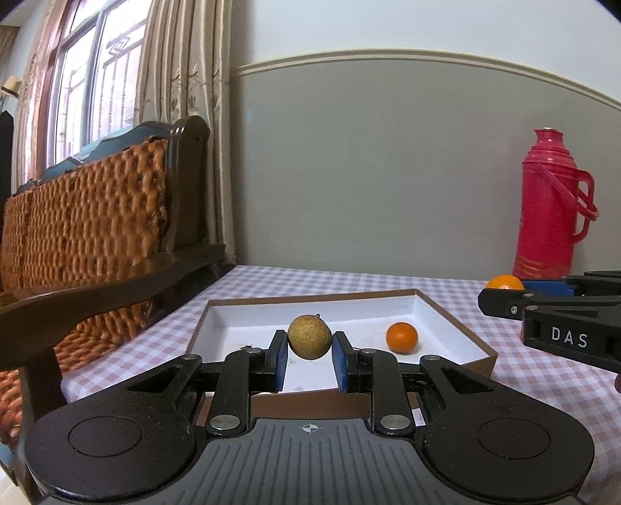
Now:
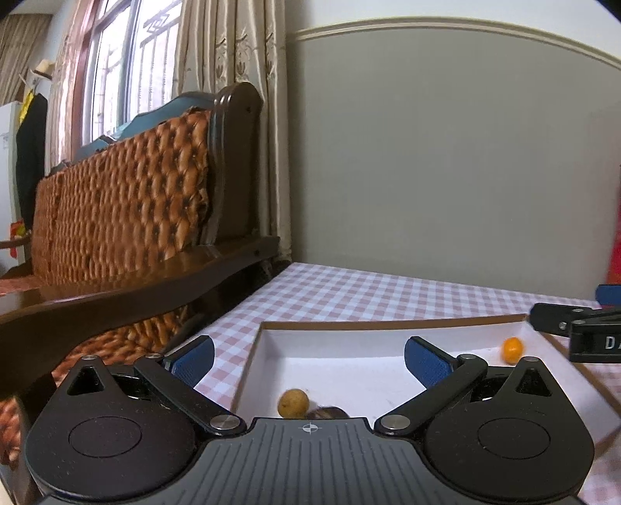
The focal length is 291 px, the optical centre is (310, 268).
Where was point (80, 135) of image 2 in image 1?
[44, 154]
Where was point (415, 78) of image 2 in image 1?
[335, 106]
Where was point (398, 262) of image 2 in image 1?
[323, 260]
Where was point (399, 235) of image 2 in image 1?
[323, 238]
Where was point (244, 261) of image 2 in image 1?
[197, 264]
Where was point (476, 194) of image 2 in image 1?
[386, 200]
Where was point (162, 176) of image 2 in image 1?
[128, 196]
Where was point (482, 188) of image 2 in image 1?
[391, 195]
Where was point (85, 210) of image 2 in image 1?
[57, 226]
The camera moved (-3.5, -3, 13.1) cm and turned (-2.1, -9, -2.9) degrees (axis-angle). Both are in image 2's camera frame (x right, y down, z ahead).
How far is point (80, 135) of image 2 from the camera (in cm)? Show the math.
Match in image 1: (44, 154)
Lens distortion: too large to triangulate
Estimated depth ≈ 119.7 cm
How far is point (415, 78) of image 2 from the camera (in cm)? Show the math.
Match in image 1: (335, 106)
Lens distortion: too large to triangulate
Estimated depth ≈ 46.7 cm
